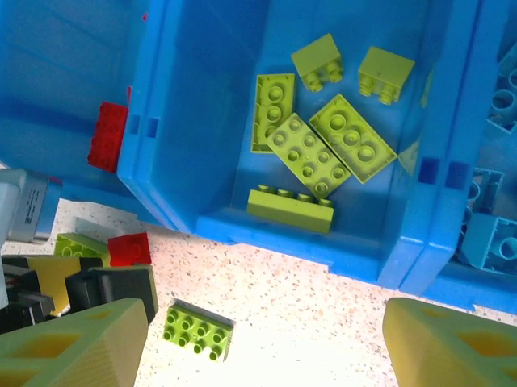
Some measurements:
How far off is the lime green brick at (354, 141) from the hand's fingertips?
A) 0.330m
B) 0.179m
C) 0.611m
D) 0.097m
B)
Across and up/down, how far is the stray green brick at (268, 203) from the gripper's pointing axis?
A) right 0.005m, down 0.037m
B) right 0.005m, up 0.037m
A)
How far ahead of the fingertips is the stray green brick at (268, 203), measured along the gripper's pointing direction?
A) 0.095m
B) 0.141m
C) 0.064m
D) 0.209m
B)
